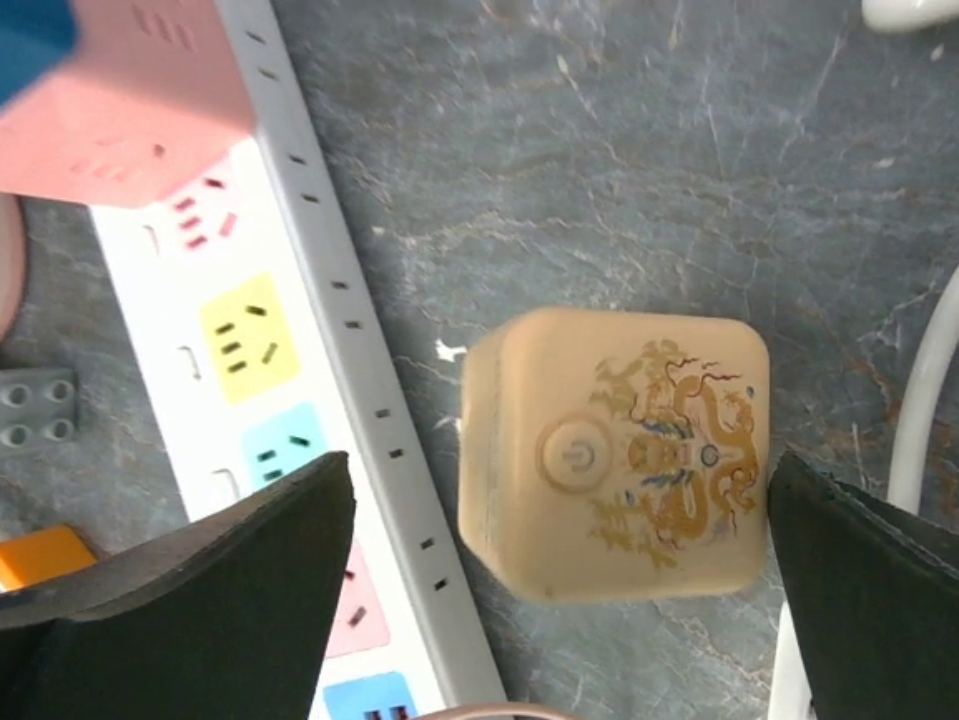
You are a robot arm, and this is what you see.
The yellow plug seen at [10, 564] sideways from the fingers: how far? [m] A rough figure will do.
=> left 0.21
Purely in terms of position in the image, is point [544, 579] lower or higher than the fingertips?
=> lower
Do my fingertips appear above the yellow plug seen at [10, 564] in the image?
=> yes
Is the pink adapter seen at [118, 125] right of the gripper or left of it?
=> left
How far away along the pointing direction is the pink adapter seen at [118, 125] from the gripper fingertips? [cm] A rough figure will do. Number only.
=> 9
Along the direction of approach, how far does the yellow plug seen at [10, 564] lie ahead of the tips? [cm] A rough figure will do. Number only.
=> 4
